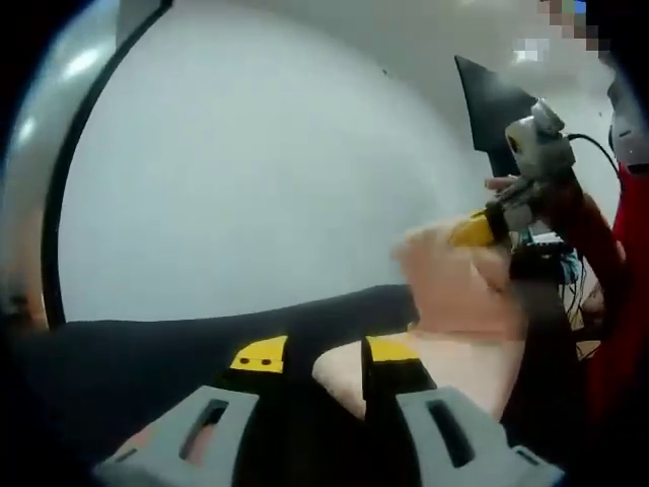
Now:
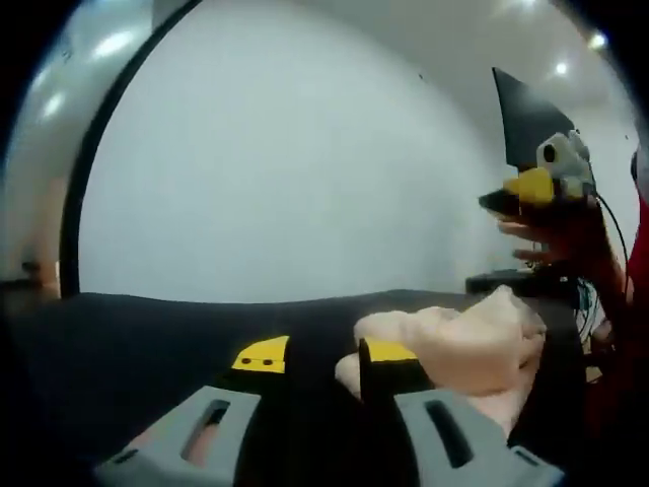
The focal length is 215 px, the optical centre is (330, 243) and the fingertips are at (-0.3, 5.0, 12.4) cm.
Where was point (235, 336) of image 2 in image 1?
[227, 345]
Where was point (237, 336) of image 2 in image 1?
[230, 345]
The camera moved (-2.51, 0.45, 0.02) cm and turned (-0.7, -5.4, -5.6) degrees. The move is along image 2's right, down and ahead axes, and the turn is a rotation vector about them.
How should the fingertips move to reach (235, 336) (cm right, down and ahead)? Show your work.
In image 1: (227, 345)
Lens distortion: too large to triangulate
Depth by eye ≈ 28.4 cm
Right of the camera ≈ -14.4 cm
Down from the camera ≈ 14.1 cm
Offset = (right, down, depth) - fingertips = (-14.4, 14.1, 28.4) - (-0.3, 5.0, 12.4) = (-14.1, 9.1, 16.0) cm
Would closing now pinch that exact spot? no
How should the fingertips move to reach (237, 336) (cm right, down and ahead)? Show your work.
In image 1: (230, 345)
Lens distortion: too large to triangulate
Depth by eye ≈ 28.4 cm
Right of the camera ≈ -14.1 cm
Down from the camera ≈ 14.1 cm
Offset = (right, down, depth) - fingertips = (-14.1, 14.1, 28.4) - (-0.3, 5.0, 12.4) = (-13.8, 9.1, 16.0) cm
Would closing now pinch that exact spot? no
